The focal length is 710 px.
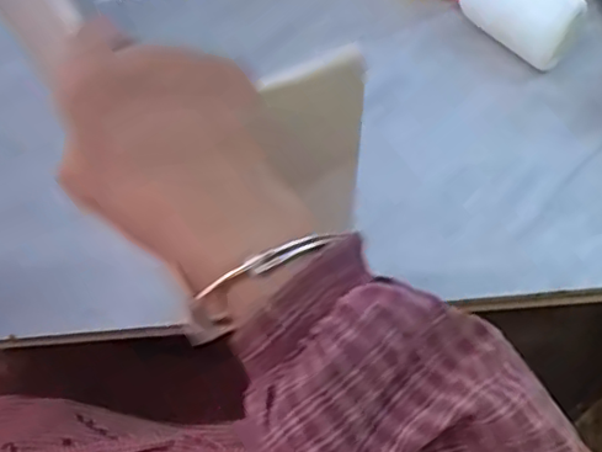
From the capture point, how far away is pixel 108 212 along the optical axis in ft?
0.949

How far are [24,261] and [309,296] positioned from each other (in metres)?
0.388

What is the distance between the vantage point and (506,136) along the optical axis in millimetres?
567

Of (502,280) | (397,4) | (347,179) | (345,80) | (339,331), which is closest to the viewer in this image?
(339,331)

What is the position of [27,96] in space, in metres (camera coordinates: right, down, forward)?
(-0.238, -0.114, 0.646)

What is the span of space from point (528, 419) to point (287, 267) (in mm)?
97

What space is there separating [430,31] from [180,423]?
42.4cm

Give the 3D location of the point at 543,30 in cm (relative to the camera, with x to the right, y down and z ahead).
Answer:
(19.7, -15.9, 55.6)

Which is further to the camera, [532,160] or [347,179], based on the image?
[532,160]

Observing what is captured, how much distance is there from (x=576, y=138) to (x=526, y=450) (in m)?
0.383

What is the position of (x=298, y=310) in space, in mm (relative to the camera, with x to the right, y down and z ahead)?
(0, 29, 251)

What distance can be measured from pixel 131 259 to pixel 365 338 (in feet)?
1.130

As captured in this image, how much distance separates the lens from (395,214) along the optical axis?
55.6 cm

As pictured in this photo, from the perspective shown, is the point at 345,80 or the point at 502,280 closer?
the point at 345,80

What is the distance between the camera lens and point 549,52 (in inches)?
22.20

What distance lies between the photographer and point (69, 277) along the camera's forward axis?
0.564 m

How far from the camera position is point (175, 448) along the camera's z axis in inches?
24.09

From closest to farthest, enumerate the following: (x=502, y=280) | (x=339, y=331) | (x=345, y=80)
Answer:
(x=339, y=331) → (x=345, y=80) → (x=502, y=280)

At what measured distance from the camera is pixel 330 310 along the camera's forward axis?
0.246 meters

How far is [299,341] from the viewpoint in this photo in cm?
24.9

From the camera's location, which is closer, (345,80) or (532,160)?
(345,80)

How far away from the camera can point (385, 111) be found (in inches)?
23.28
